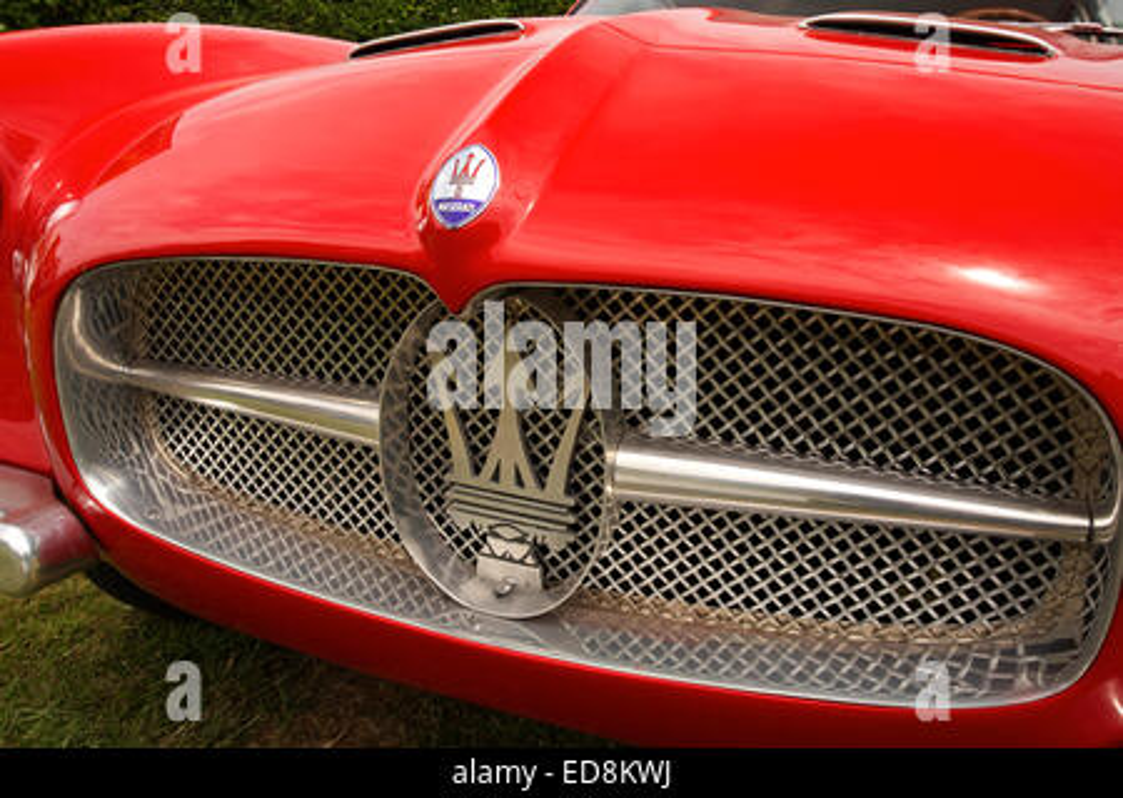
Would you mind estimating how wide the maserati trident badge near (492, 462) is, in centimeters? 19.4 centimeters
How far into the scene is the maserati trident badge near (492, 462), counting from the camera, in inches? 43.4 inches
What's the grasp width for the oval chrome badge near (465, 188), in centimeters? 4.5 centimeters
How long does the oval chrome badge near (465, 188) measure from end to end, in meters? 0.066 meters
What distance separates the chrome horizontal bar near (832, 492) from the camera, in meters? 1.015 meters
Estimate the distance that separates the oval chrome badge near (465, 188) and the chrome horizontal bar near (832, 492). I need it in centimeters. 36.0 centimeters
